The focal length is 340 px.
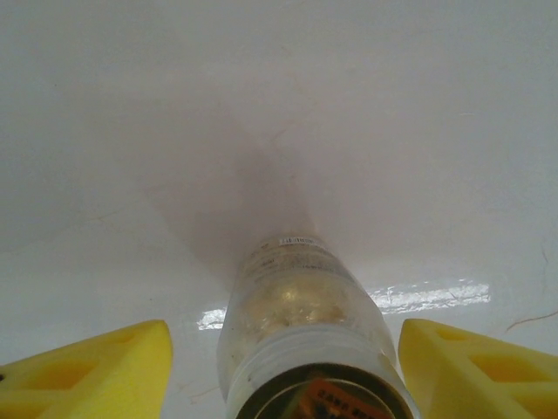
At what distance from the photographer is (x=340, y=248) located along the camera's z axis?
0.157 m

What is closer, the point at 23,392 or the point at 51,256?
the point at 23,392

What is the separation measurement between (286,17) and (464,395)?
0.478 ft

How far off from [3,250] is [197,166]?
0.094 meters

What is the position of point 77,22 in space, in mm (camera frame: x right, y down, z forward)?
(-85, -78, 142)

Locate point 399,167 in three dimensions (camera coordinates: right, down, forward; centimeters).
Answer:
(5.4, -1.9, 15.4)

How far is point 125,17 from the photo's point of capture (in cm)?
14.2

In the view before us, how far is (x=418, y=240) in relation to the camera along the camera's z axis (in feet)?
0.518

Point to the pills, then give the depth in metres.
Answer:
(292, 301), 0.089 metres

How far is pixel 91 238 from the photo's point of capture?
152 mm

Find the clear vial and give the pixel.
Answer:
(301,331)

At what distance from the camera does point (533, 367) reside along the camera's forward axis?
0.206 feet

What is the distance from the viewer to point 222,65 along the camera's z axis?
0.479 feet

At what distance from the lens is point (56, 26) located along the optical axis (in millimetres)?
142

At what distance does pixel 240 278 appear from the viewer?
13.2 cm

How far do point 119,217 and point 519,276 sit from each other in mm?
188

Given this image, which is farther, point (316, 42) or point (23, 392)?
point (316, 42)

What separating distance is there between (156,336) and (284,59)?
0.118 meters
